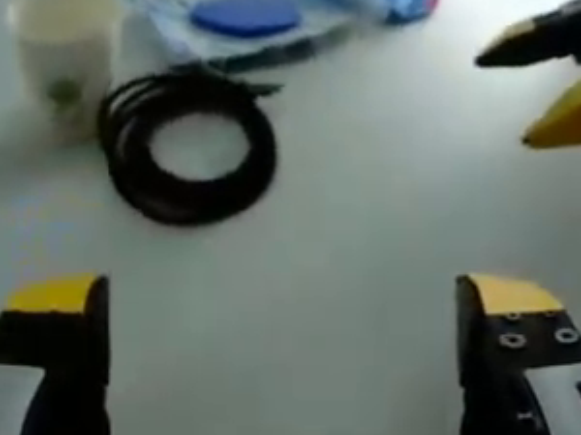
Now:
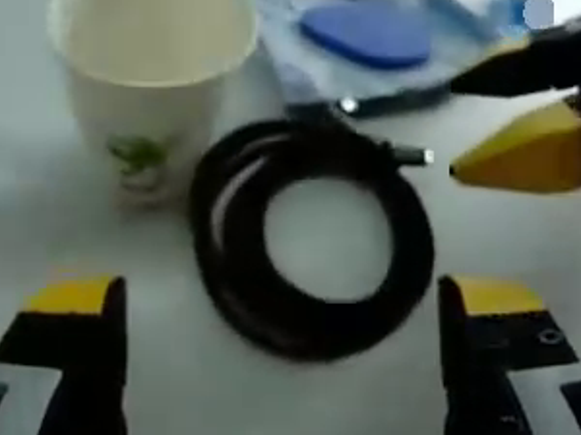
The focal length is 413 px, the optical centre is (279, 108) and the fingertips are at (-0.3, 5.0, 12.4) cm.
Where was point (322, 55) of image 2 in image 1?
[205, 34]
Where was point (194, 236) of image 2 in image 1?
[106, 156]
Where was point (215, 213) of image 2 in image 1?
[120, 140]
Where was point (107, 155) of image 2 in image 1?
[47, 100]
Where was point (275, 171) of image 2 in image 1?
[160, 107]
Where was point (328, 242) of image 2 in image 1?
[200, 150]
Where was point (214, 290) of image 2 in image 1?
[121, 188]
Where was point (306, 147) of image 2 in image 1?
[184, 91]
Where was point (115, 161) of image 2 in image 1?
[51, 103]
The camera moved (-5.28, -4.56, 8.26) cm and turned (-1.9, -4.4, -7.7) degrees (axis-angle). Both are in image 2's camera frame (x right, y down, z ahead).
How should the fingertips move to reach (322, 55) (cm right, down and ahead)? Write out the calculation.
Match in image 1: (205, 34)
Lens distortion: small
Without the rotation = (205, 34) rotated by (1.9, 4.4, 7.7) degrees = (248, 13)
Disparity in x = 248 - 322 = -74 px
Pixels from centre = 248 - 279 = -31 px
Depth = (focal length * move right - pixels from centre * move ahead) / disparity = (413 * (-5.28) - (-31) * 8.26) / (-74) = (-2180.64 - (-256.06)) / (-74) = -1924.58 / (-74) = 26.0 cm
Right of the camera = (x - centre x) * depth / focal length = (322 - 279) * 26.0 / 413 = 2.7 cm
Down from the camera = (y - centre y) * depth / focal length = (55 - 108) * 26.0 / 413 = -3.3 cm
Offset = (right, down, depth) - fingertips = (2.7, -3.3, 26.0) - (-0.3, 5.0, 12.4) = (3.0, -8.3, 13.6) cm
If I closed now, would that point be between the fingertips? no
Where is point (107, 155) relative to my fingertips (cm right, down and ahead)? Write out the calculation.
Match in image 1: (47, 100)
Lens distortion: too large to triangulate
Depth by eye ~ 13.4 cm
Right of the camera ~ -6.0 cm
Down from the camera ~ 1.6 cm
Offset = (right, down, depth) - fingertips = (-6.0, 1.6, 13.4) - (-0.3, 5.0, 12.4) = (-5.7, -3.4, 1.0) cm
If I closed now, would that point be between the fingertips? no
